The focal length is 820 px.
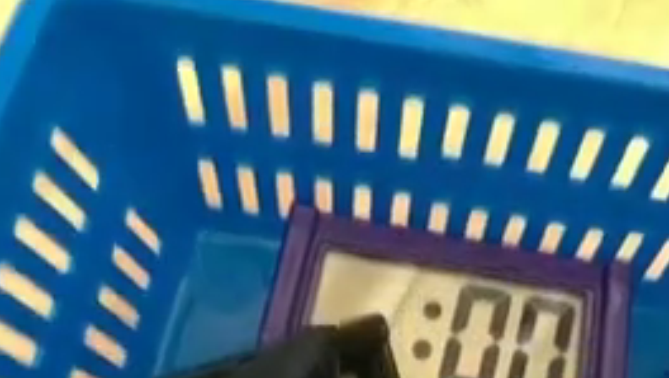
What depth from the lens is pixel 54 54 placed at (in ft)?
0.429

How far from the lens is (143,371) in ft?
0.527

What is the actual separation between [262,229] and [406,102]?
5.1 centimetres

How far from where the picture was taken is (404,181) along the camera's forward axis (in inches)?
5.96

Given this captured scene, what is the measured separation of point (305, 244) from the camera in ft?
0.523

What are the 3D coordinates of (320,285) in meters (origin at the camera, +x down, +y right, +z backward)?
(0.019, -0.002, -0.159)

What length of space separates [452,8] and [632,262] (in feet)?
0.266

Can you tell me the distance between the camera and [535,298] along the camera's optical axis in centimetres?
15.4

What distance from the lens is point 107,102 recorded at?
14.5cm

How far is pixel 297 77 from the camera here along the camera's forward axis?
137 mm

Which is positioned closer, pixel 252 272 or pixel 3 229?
pixel 3 229

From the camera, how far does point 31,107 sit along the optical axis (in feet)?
0.417

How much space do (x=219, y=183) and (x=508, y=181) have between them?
0.056 m

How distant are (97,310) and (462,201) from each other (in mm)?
67

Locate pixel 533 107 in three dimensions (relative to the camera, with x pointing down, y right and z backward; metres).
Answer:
(-0.013, 0.032, -0.130)

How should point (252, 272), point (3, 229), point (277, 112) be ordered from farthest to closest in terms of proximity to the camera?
point (252, 272), point (277, 112), point (3, 229)

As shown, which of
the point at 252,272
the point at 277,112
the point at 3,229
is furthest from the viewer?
the point at 252,272

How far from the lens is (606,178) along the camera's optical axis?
139mm

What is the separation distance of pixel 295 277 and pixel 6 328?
50 mm

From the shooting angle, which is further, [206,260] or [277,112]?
[206,260]

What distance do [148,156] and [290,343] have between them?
0.068 meters

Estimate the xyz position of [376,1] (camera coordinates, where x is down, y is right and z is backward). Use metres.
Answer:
(-0.046, 0.011, -0.205)
